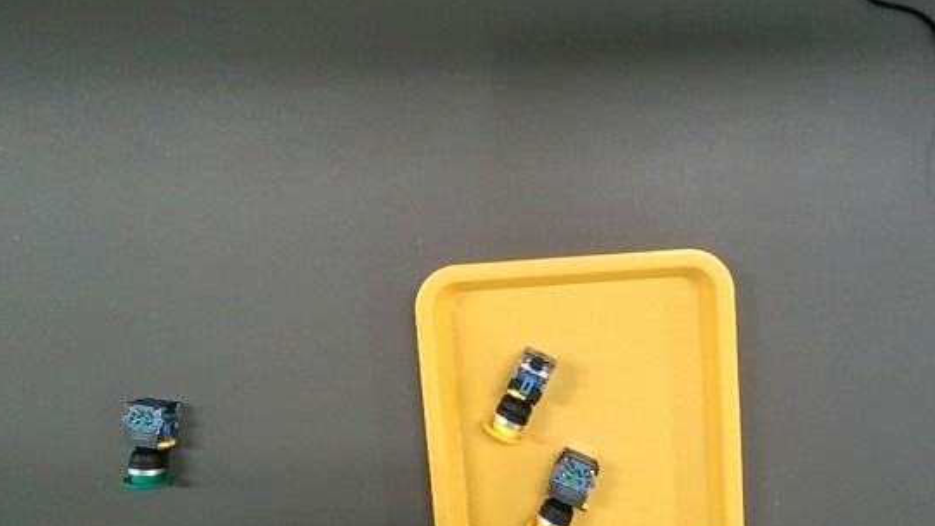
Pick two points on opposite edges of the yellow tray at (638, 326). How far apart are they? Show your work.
Actual size ≈ 26.5 cm
Edges: (431, 458), (738, 437)
Size in pixels = √((738 − 431)² + (458 − 437)²) = 308 px
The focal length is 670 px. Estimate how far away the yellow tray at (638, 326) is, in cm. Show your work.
Depth = focal length × actual size / size in pixels = 670 × 26.5 / 308 = 57.6 cm
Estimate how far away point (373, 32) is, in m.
0.58
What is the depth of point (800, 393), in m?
0.59
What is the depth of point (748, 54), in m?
0.56
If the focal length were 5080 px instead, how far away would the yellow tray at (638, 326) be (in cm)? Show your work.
Depth = focal length × actual size / size in pixels = 5080 × 26.5 / 308 = 437.1 cm
